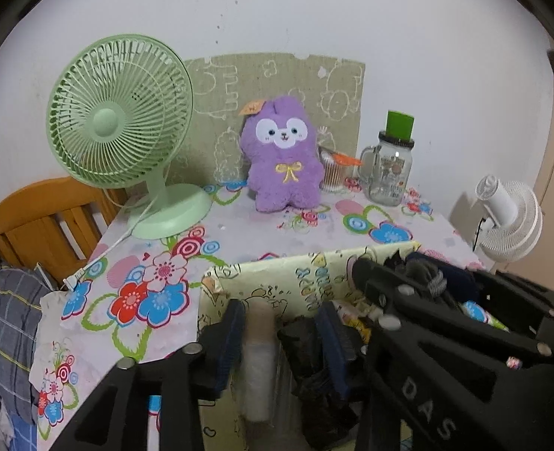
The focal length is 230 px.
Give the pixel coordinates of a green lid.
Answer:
(400, 126)

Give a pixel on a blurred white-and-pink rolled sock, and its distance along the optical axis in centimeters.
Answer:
(259, 359), 14.7 centimeters

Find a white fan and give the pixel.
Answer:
[511,215]

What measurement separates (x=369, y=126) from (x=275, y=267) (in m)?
0.453

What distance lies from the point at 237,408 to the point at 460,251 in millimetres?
423

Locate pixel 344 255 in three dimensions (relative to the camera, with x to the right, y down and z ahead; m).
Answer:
(0.055, 0.024, 0.179)

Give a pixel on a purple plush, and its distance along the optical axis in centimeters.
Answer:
[284,159], 37.4 centimeters

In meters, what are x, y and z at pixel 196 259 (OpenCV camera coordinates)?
(-0.116, 0.048, 0.313)

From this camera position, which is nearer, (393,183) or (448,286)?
(448,286)

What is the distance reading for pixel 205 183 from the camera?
0.508 metres

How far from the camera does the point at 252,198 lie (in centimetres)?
45.0

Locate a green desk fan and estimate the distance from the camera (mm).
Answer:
(123, 126), 208 mm

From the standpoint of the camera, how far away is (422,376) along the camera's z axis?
0.122 ft

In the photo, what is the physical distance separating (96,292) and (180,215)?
191 millimetres

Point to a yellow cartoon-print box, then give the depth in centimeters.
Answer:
(276, 280), 17.4 centimeters

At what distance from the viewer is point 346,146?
494 mm

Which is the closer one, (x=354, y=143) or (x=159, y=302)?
(x=159, y=302)

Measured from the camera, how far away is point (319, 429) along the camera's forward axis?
11.0 centimetres

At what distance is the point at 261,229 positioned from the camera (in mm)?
370

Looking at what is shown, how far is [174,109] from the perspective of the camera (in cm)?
23.7

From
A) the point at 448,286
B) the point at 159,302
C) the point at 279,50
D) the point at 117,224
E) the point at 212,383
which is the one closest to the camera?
the point at 212,383

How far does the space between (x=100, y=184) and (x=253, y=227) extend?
25.2cm

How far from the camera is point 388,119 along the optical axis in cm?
35.6
